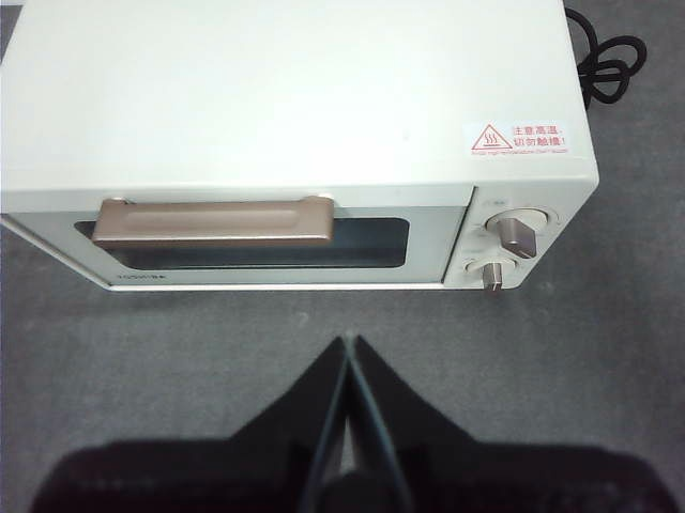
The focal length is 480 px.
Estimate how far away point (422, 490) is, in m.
0.06
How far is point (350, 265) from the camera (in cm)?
37.9
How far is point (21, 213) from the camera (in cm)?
29.2
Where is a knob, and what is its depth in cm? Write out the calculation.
Position in the image: (517, 227)
Edge pixels: (488, 220), (535, 236)
Size in pixels = √((535 − 488)² + (236 − 220)²) = 50 px
Real size ≈ 3.2 cm
Depth = focal length × real size ÷ size in pixels = 480 × 3.2 ÷ 50 = 30.7 cm
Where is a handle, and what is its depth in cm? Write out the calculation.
Position in the image: (260, 223)
Edge pixels: (96, 224), (332, 221)
Size in pixels = √((332 − 96)² + (224 − 221)²) = 236 px
Real size ≈ 13.2 cm
Depth = focal length × real size ÷ size in pixels = 480 × 13.2 ÷ 236 = 26.8 cm
